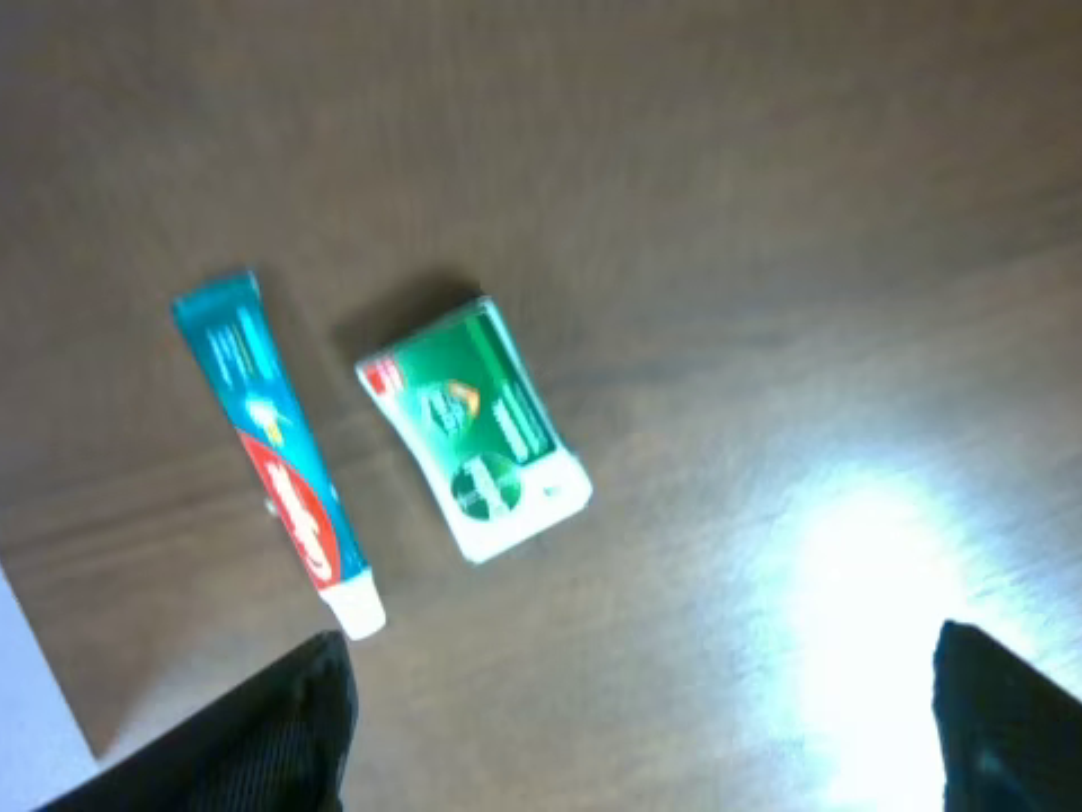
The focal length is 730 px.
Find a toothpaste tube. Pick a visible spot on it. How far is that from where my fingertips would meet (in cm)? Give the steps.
Where the fingertips would meet: pixel (616, 672), depth ~ 9.5 cm
Toothpaste tube: pixel (222, 312), depth ~ 27.0 cm
Ahead = object depth - fingertip depth = 27.0 - 9.5 = 17.5 cm
Right of the fingertips ~ -14.7 cm
Down from the fingertips ~ -6.9 cm
Straight-line distance = sqrt(ahead**2 + right**2 + down**2) = sqrt(17.5**2 + (-14.7)**2 + (-6.9)**2) = 23.9 cm
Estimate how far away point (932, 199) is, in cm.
31.1
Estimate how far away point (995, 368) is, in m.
0.33
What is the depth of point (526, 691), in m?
0.33
